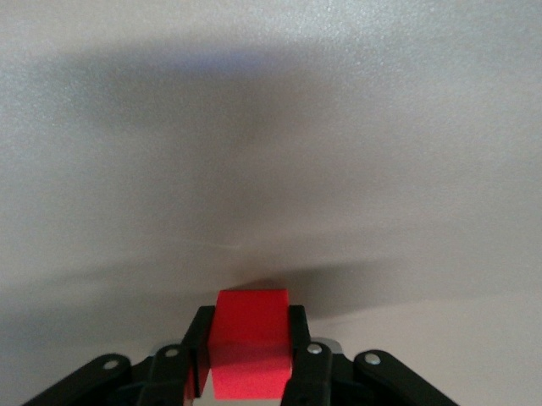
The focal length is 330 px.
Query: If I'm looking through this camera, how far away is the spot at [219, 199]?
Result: Looks like 5.8 inches.
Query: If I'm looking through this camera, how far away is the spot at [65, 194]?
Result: Looks like 5.7 inches.
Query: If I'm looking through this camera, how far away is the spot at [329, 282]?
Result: Looks like 6.5 inches.
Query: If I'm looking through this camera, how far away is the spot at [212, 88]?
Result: Looks like 5.0 inches.
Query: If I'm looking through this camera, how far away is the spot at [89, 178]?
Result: Looks like 5.6 inches.
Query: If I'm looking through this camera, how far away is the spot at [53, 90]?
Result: Looks like 5.0 inches.
